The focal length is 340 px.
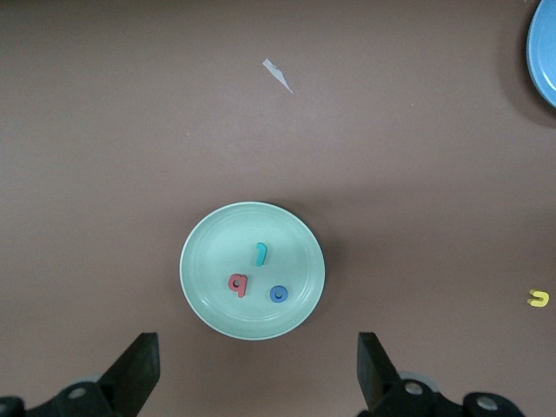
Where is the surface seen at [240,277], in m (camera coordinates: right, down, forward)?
(-0.057, 0.092, 0.474)

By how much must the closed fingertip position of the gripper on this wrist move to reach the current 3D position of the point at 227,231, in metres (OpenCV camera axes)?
(-0.064, -0.036, 0.303)

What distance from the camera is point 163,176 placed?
46.2 centimetres

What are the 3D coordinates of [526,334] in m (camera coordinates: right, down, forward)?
(0.367, 0.182, 0.498)

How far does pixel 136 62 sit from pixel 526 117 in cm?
52.1

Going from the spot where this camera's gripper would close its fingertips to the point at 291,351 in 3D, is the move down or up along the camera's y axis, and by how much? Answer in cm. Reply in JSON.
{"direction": "down", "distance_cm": 14.7}

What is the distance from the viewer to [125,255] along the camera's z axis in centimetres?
48.1

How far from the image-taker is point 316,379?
0.512m

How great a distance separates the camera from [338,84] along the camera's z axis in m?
0.441

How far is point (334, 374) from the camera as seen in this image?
0.511m

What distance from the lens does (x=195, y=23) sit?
429mm

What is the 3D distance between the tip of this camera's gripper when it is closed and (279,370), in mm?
389

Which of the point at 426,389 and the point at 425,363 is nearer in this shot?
the point at 426,389

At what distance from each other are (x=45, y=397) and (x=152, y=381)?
21.00 inches

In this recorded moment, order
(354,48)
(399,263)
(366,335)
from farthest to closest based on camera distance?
(399,263) > (354,48) > (366,335)

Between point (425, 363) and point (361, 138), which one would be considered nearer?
point (361, 138)

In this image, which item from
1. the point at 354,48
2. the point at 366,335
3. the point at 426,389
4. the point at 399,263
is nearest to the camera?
the point at 426,389

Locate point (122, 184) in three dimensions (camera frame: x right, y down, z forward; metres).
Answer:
(-0.218, -0.039, 0.464)

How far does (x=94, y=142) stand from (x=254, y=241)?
0.256 m

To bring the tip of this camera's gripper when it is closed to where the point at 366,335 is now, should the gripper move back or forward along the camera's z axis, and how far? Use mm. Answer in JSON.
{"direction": "back", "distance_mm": 20}

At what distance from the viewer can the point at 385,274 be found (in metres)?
0.484

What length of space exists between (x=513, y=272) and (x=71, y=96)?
2.173 feet

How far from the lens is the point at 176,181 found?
0.463 meters

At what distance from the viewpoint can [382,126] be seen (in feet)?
1.474

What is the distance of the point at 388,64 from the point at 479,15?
128 mm

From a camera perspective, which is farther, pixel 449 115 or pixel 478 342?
pixel 478 342

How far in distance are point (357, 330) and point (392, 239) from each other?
14.6cm
